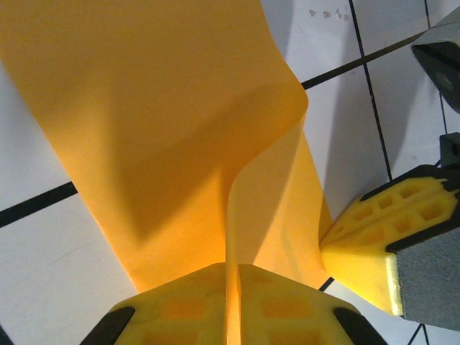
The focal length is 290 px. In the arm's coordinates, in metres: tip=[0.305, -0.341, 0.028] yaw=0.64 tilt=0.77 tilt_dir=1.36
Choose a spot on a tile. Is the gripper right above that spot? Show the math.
Tile: at (62, 276)
Going straight down, the gripper lands at: (205, 264)
Offset right in the picture ≈ -0.047 m
Offset up in the picture ≈ 0.005 m, ignoring height (the point only appears below the landing spot because of the viewpoint)
Picture right, in the arm's axes = (cos(yaw), sin(yaw)) = (cos(0.64), sin(0.64)) = (0.802, 0.597)
Picture up, in the arm's axes = (-sin(yaw), cos(yaw)) = (-0.597, 0.802)
Move = offset right × picture right + offset up × picture up = -0.047 × (0.802, 0.597) + 0.005 × (-0.597, 0.802) = (-0.041, -0.024) m
Goal = tip + move = (0.305, -0.341) + (-0.041, -0.024) = (0.264, -0.365) m
Distance to move = √((-0.041)² + (-0.024)²) = 0.048 m
Lined up (within 0.02 m)? 0.048 ≥ 0.02, so no
